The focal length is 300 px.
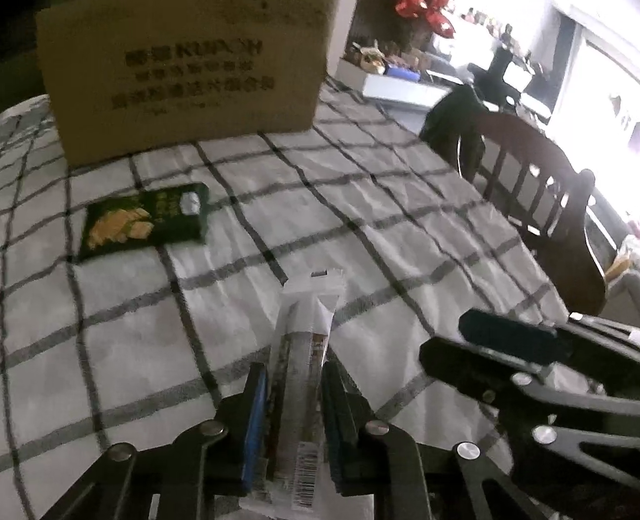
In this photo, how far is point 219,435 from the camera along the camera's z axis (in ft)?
0.220

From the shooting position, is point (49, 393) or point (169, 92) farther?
point (169, 92)

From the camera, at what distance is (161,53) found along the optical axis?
0.519ft

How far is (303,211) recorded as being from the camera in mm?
203

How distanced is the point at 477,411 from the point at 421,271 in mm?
95

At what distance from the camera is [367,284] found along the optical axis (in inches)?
6.87

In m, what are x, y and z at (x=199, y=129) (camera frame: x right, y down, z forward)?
(-0.099, -0.114, 0.227)

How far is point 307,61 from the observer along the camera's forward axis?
0.215 m

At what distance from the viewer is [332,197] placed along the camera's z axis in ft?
0.719

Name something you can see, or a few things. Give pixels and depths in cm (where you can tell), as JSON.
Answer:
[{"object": "long clear-wrapped snack stick", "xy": [304, 349]}, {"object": "green snack packet", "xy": [144, 221], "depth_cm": 15.6}, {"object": "large cardboard box", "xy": [183, 73], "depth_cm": 18.0}]

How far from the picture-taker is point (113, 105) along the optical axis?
6.67 inches

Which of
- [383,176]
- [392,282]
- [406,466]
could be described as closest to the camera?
[406,466]

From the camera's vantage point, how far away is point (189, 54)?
170 mm

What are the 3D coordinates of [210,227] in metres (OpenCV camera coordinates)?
(-0.066, -0.021, 0.177)

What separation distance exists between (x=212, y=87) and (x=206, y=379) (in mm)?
210

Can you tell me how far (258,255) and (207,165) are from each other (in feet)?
0.326

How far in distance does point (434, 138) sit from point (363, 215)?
29.5cm

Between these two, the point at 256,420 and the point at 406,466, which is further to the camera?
the point at 256,420
